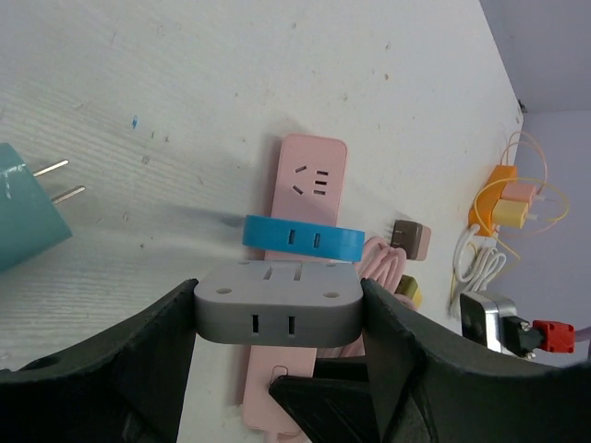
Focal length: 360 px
> Considering only the pink socket strip and the grey plug at 277,295, is the grey plug at 277,295 in the background or the foreground?
the foreground
> Where should a robot be, left or right of the teal plug at 22,209, to push it away from the side edge of the picture it's nearest?
left
> For someone facing the camera, would it be right to tell them the teal plug at 22,209 is on their right compared to the blue plug at 302,238?
yes
> When a scanner sweeps this picture from top to bottom, does it reach the grey plug at 277,295 earlier than the pink socket strip?
no
> If a cord tied at the lens exactly reached the grey plug at 277,295, would it be too short for the blue plug at 302,238?
yes
> A helper must lay a rope straight from the camera to one object. Which requires the shortest rope, the teal plug at 22,209 or the pink socket strip?
the teal plug
